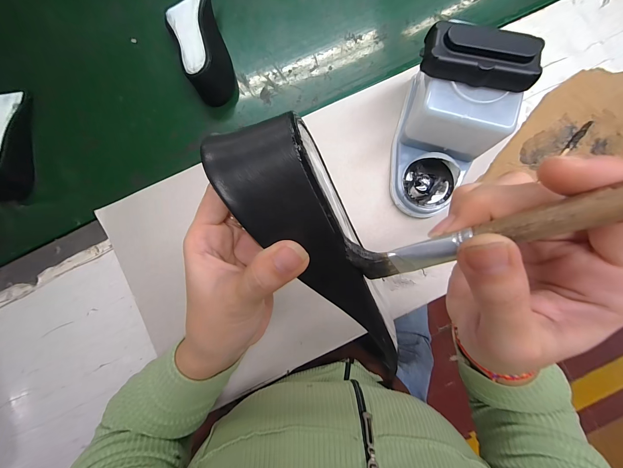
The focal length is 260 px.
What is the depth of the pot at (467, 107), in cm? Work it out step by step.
Endpoints: (487, 26), (427, 217)
Actual span ≈ 22.9 cm
Span in the image = sqrt((487 - 427)^2 + (217 - 26)^2) = 200 px
Depth = focal length * actual span / span in the image = 260 * 22.9 / 200 = 29.8 cm
